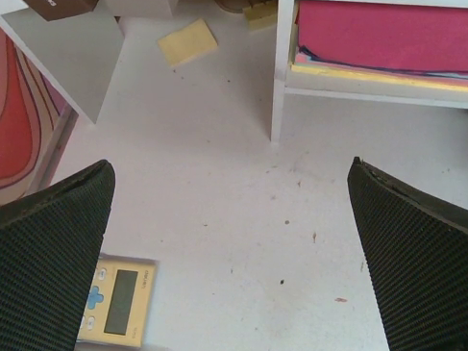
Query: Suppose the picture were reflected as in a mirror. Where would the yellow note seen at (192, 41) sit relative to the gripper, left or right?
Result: right
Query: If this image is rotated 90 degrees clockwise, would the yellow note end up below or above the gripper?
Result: above
